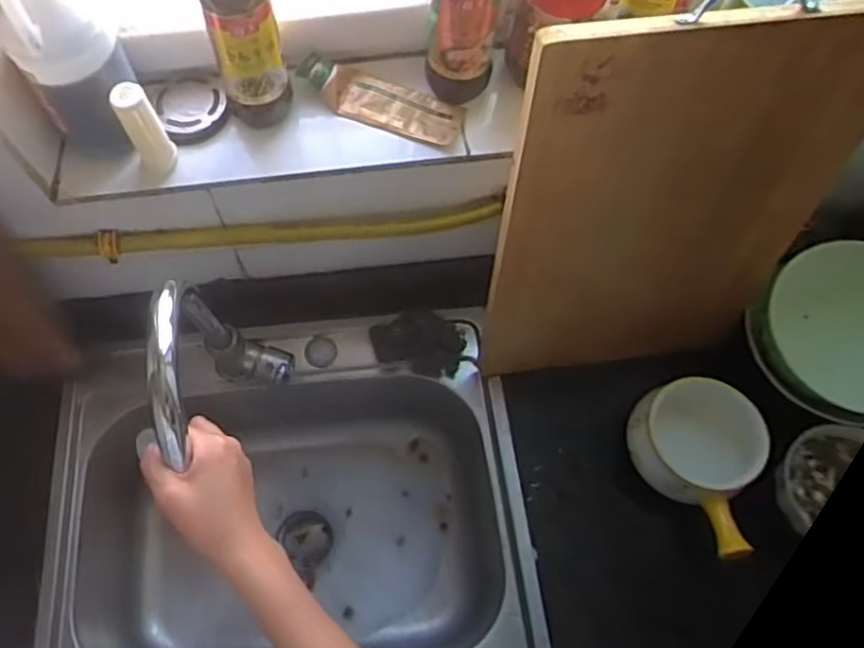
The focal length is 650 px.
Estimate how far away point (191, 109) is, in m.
0.65
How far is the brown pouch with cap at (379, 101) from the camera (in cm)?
64.3
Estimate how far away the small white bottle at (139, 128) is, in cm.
59.0
